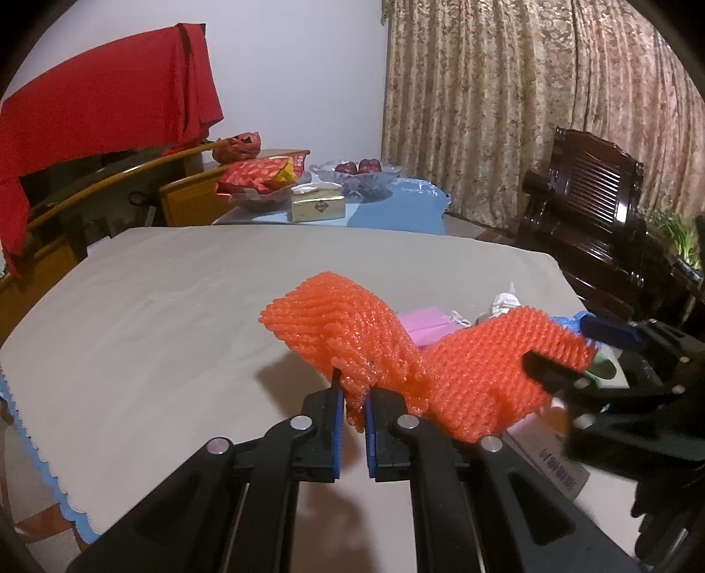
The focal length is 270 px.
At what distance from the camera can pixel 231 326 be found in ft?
1.008

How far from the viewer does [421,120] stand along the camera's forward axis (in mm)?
1904

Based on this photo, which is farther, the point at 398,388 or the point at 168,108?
the point at 168,108

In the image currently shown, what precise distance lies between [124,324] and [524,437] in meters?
0.490

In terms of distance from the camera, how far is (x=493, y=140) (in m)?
1.617

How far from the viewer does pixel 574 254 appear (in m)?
0.944

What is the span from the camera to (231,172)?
2.194 ft

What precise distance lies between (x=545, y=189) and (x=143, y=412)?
1.492m

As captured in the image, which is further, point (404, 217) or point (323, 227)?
point (404, 217)

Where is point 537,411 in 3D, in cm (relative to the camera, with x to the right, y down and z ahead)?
(13.3, 8.0, 15.0)

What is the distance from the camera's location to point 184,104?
755 mm

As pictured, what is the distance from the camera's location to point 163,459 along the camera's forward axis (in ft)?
0.535

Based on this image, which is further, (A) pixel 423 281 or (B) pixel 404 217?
(B) pixel 404 217

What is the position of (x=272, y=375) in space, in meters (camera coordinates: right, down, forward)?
(-0.080, 0.074, 0.252)

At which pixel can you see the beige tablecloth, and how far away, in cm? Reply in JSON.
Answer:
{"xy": [154, 309], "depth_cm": 32.9}

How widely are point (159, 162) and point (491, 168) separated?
216.0 cm

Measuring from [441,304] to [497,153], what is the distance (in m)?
2.006

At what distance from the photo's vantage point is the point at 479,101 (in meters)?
1.508
